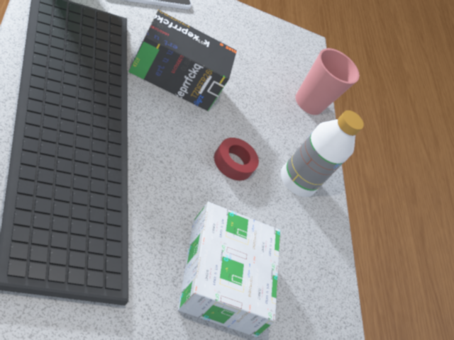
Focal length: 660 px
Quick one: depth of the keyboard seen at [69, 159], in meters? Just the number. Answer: 0.734
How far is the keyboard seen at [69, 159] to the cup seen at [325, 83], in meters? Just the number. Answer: 0.401
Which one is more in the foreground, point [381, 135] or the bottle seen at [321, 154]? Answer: bottle seen at [321, 154]
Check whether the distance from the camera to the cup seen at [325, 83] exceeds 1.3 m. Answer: No
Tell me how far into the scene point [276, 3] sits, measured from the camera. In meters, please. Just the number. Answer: 2.466
